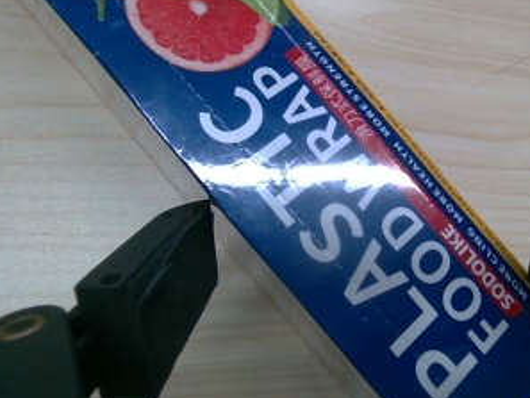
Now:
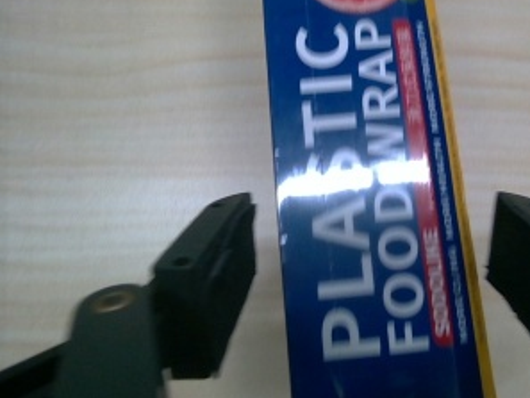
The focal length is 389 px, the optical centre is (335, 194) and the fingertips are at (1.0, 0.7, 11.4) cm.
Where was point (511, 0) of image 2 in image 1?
[410, 70]
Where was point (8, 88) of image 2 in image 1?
out of view
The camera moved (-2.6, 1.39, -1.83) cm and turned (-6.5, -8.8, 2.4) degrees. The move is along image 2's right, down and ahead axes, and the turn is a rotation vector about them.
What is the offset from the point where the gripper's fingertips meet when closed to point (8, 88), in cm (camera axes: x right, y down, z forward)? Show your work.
In image 1: out of view, so can't triangulate
Depth by eye ≈ 14.2 cm
Right of the camera ≈ -12.1 cm
Down from the camera ≈ -3.9 cm
From the fingertips = (right, down, depth) - fingertips = (-12.1, -3.9, 14.2) - (1.0, 0.7, 11.4) = (-13.1, -4.6, 2.8) cm
If I closed now, would that point be between the fingertips? no
